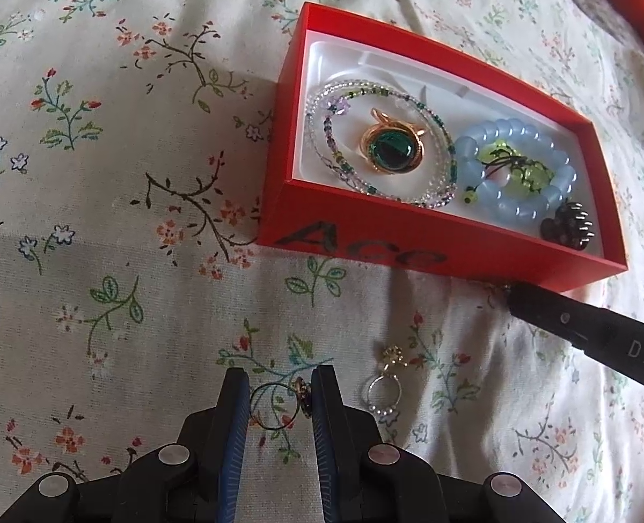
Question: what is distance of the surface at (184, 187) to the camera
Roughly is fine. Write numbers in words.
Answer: Fifteen centimetres.

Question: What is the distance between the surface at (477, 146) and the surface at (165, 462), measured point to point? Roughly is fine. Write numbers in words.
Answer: Seventeen centimetres.

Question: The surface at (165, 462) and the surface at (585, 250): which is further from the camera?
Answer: The surface at (585, 250).

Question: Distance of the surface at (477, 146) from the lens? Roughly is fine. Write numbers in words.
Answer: Sixteen centimetres.

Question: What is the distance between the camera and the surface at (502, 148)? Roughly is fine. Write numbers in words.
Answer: Seventeen centimetres.

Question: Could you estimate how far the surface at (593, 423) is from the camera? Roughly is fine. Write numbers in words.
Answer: Twenty centimetres.

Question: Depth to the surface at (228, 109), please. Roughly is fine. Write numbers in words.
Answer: Seventeen centimetres.

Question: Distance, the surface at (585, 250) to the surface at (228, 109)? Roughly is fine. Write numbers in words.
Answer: Nineteen centimetres.

